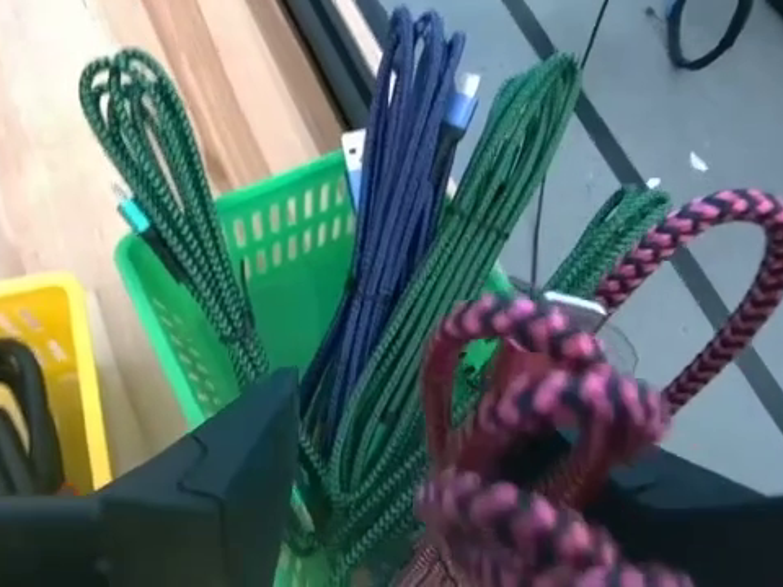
the yellow basket at (30, 308) lateral displacement (inches; positive means right):
-4.2
the green basket at (287, 217) left or right of hand:
left
gripper line to the green basket at (287, 217), vertical (wrist cam) (inches; positive means up):
0.5
the yellow basket at (30, 308) distance from viewpoint (inches):
6.4
the green basket at (287, 217) distance from lens (inches):
7.9
